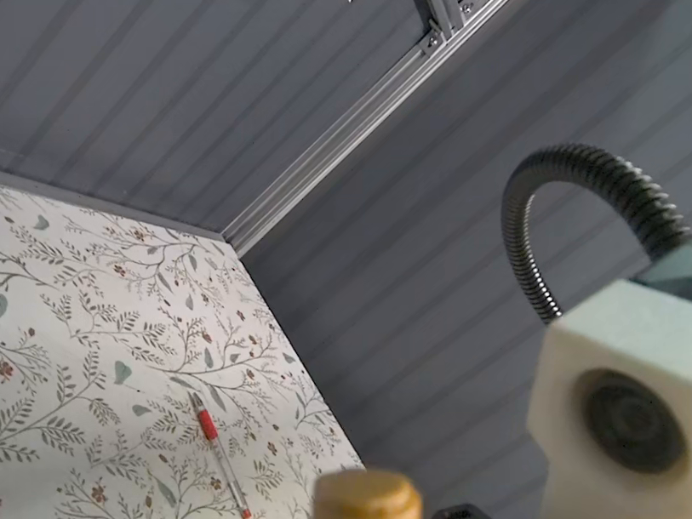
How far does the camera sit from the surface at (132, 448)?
46.1 centimeters
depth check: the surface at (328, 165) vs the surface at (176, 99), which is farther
the surface at (328, 165)
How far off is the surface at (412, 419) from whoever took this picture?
86.7 centimeters
